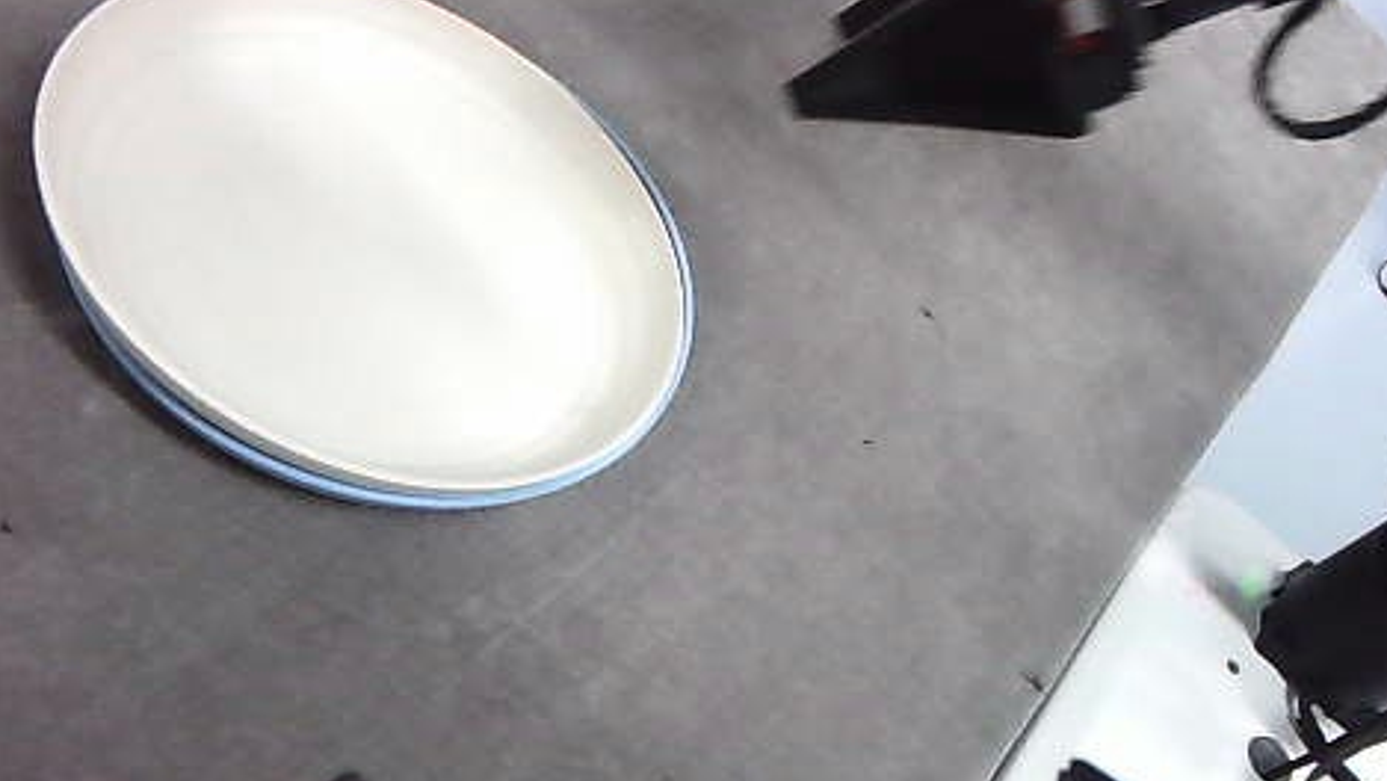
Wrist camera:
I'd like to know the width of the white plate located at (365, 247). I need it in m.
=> around 0.204 m
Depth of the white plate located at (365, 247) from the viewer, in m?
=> around 0.445 m
